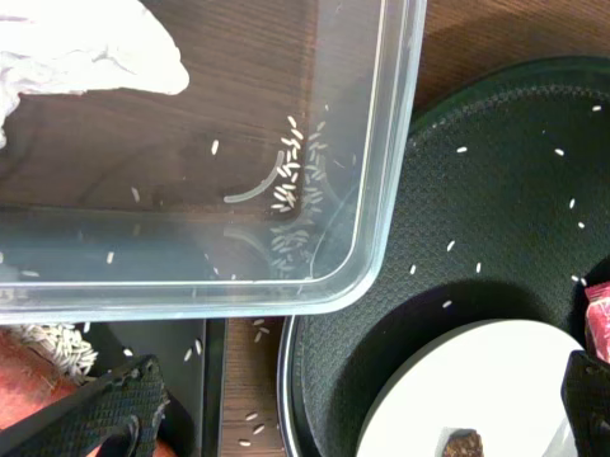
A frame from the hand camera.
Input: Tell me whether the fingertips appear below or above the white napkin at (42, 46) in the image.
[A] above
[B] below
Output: B
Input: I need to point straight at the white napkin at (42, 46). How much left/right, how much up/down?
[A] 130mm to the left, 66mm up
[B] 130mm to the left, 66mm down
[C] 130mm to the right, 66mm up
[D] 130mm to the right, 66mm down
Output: A
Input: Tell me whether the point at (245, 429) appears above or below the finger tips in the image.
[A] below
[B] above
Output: A
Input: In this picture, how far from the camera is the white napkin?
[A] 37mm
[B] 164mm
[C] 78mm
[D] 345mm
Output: B
